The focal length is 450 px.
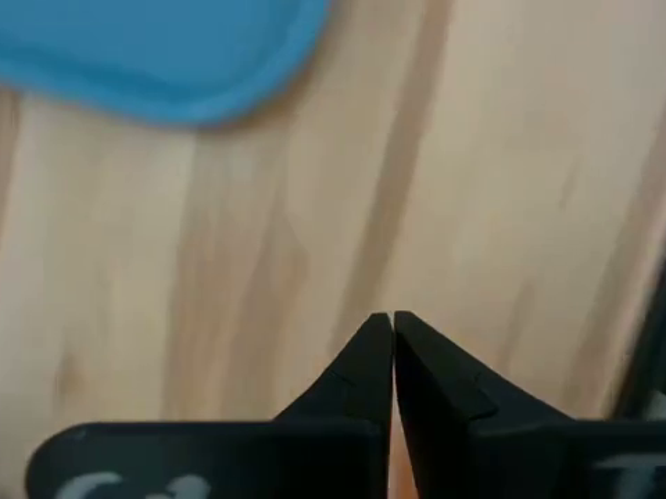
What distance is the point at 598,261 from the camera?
19.8 cm

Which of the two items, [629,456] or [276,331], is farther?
[276,331]

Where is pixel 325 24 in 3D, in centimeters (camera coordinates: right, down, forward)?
(-0.3, -10.0, 20.0)

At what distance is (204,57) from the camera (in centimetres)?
20.6

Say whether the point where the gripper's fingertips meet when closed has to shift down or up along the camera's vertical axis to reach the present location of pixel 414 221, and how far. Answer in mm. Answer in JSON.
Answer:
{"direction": "up", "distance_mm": 33}

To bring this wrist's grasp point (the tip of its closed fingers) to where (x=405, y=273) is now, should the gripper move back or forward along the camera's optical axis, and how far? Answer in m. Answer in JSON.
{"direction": "forward", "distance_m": 0.099}

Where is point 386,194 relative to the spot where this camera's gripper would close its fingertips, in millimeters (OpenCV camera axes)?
(10, -45, 96)

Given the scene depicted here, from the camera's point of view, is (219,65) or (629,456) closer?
(629,456)

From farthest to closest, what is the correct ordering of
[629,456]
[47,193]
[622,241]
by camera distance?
[47,193]
[622,241]
[629,456]

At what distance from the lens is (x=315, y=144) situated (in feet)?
0.676

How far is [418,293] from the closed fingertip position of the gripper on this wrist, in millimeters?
103

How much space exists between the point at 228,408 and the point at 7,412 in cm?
11.8

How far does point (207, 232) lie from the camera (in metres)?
0.216

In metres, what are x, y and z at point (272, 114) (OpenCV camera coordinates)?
(-0.027, -0.062, 0.206)

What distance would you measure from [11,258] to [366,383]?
230 millimetres

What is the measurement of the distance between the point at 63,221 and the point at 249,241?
93mm

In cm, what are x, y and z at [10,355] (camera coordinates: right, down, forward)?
(-16.5, 5.4, 23.4)

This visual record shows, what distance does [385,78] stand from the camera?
7.85 inches

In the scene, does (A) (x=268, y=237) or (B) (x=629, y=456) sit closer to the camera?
(B) (x=629, y=456)

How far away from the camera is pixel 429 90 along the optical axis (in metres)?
0.198

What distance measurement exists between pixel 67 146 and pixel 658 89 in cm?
27.0

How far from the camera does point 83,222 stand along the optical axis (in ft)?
0.729

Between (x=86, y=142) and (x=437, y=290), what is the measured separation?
0.180 m

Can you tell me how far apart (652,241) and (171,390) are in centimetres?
23.8

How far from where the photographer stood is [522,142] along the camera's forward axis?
19.6 centimetres

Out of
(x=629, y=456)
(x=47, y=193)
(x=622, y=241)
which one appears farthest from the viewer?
(x=47, y=193)

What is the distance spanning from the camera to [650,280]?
0.196 metres
